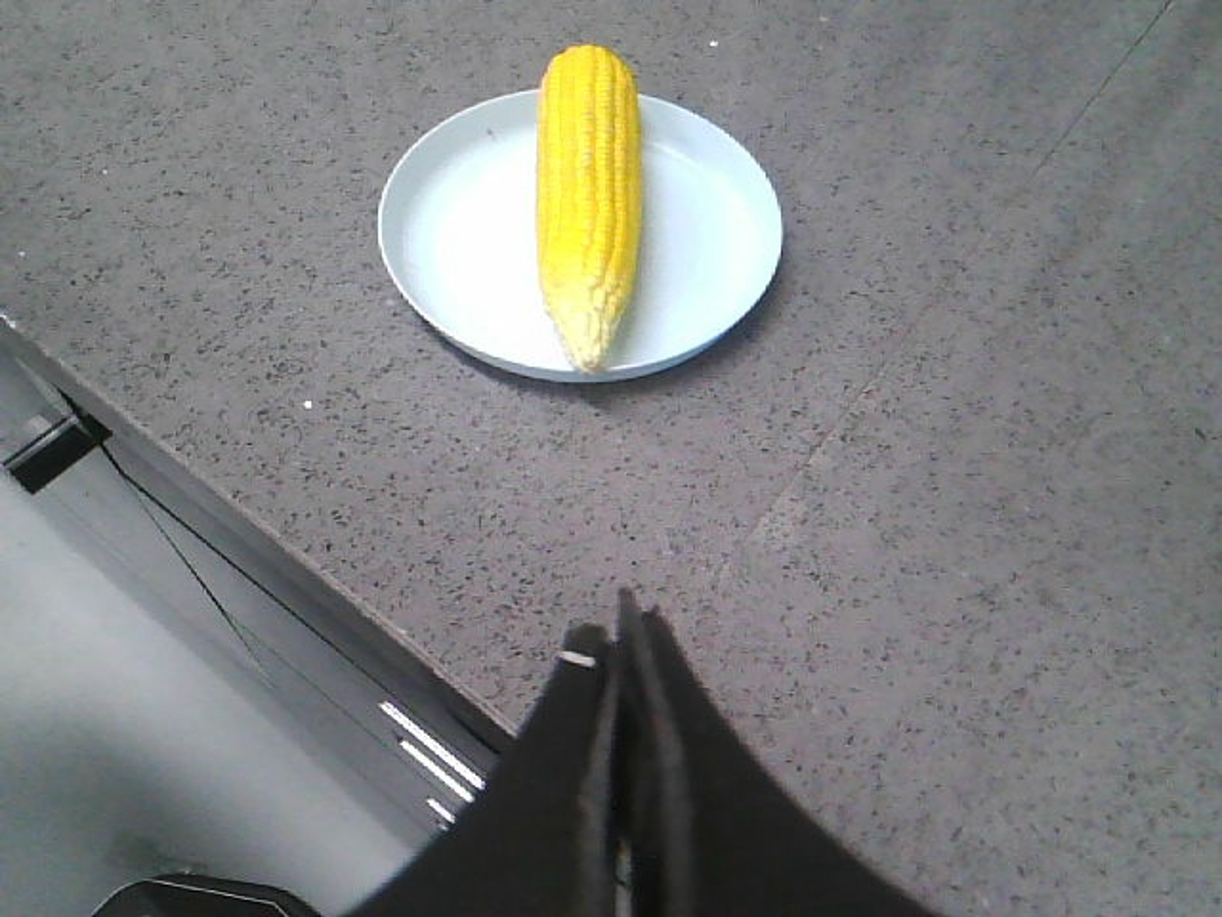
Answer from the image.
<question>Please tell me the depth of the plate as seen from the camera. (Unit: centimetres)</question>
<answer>45.5</answer>
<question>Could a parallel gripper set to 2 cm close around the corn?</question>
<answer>nope</answer>
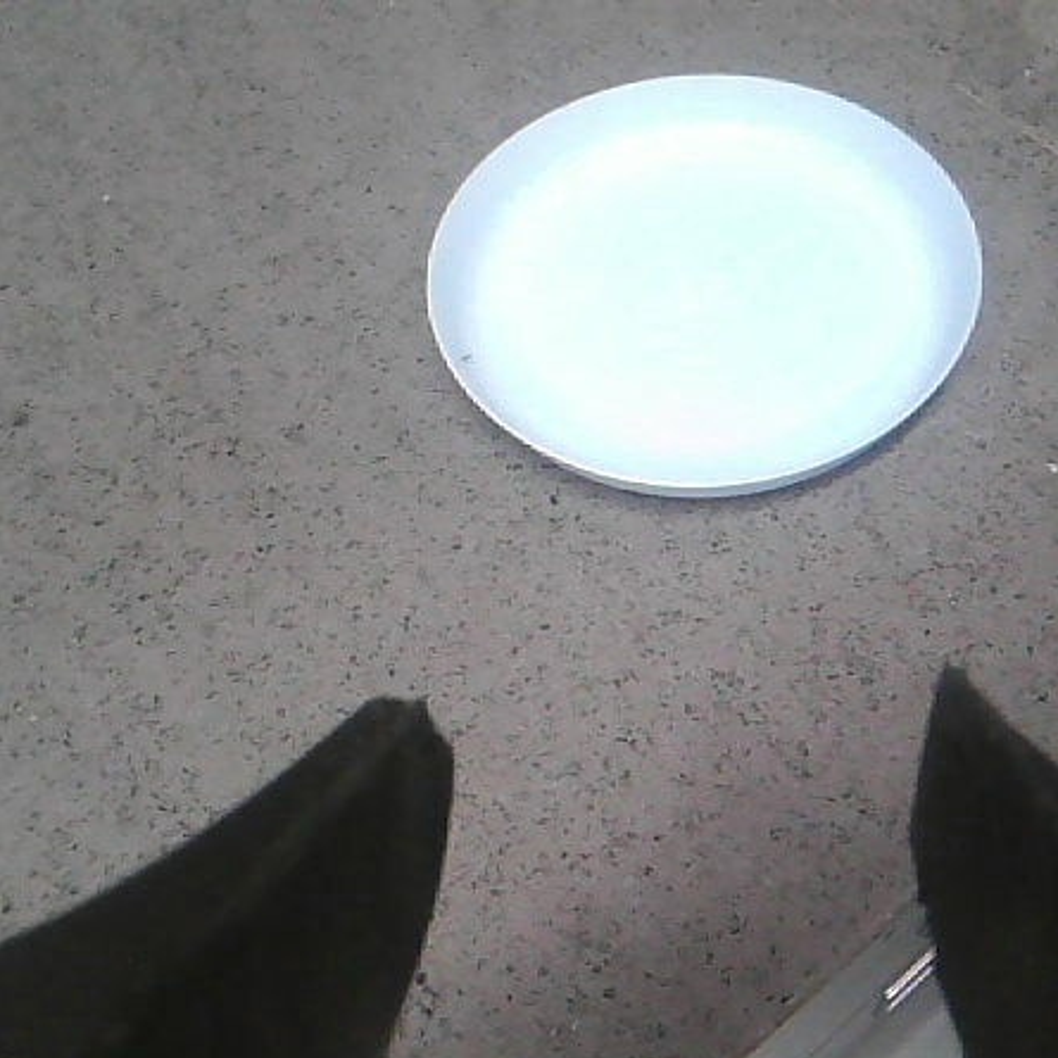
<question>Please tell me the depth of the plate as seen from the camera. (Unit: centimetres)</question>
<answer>40.5</answer>
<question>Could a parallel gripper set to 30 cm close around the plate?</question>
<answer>yep</answer>
